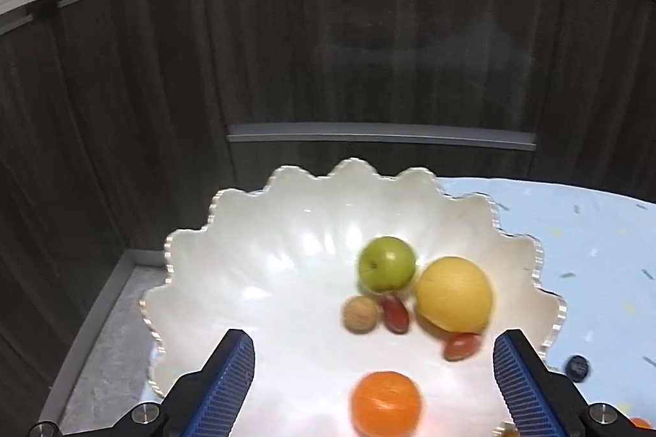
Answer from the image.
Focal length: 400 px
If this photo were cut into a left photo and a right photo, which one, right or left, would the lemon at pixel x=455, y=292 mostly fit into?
right
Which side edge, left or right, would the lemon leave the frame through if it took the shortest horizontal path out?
right
